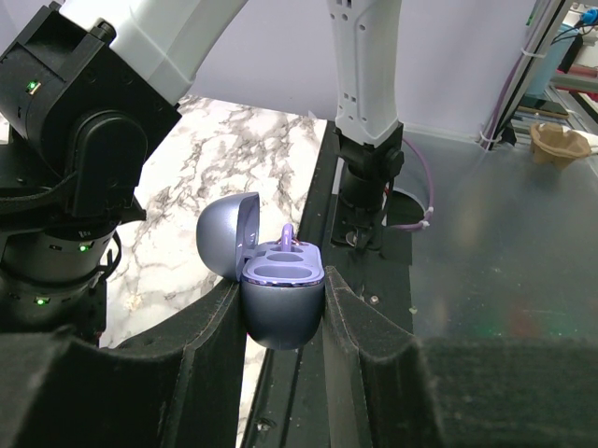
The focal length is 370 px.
In this photo, of the surface at x=13, y=244 and the surface at x=501, y=145, the one closer to the camera is the surface at x=13, y=244.
In this photo, of the surface at x=350, y=51 and the surface at x=381, y=303, the one closer to the camera is the surface at x=350, y=51.
In this photo, of the surface at x=473, y=67 and the surface at x=37, y=122, the one closer to the camera is the surface at x=37, y=122.
Measured from the camera, the surface at x=513, y=277 is 497 millimetres away.
Between the surface at x=473, y=67 and the surface at x=37, y=122, the distance is 718 millimetres.
